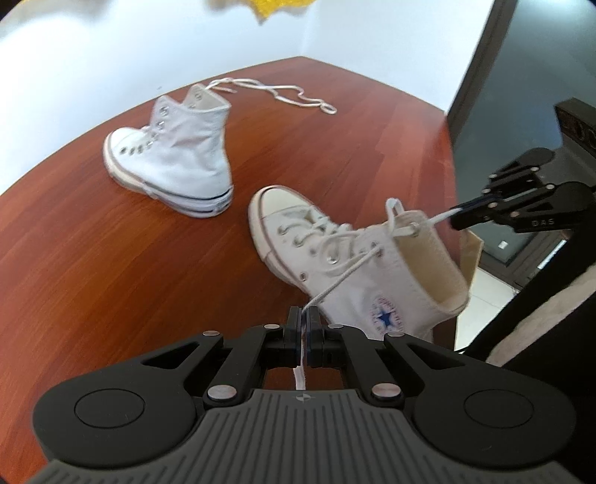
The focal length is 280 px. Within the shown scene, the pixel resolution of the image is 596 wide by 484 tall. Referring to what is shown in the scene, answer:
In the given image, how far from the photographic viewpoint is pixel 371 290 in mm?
187

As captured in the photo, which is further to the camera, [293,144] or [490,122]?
[490,122]

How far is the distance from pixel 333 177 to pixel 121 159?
1.046 feet

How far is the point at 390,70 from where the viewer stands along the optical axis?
0.972 meters

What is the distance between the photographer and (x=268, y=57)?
2.809 ft

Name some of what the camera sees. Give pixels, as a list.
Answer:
- laced high-top sneaker (358, 260)

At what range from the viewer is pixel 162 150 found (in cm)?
27.6

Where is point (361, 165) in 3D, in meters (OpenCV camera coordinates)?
(0.101, -0.138, 0.475)

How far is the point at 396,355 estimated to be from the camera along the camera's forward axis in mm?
80

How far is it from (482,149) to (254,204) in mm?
1327

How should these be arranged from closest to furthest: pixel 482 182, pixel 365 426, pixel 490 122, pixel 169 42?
pixel 365 426 → pixel 169 42 → pixel 490 122 → pixel 482 182

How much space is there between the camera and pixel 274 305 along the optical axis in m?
0.263

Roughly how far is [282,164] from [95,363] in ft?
1.211

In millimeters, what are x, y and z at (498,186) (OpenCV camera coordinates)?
(198, -58, 229)

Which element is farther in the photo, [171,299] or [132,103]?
[132,103]

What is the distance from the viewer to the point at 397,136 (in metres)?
0.624

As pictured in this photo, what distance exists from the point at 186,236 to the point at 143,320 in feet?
0.360

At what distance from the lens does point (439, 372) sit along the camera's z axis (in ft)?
0.209
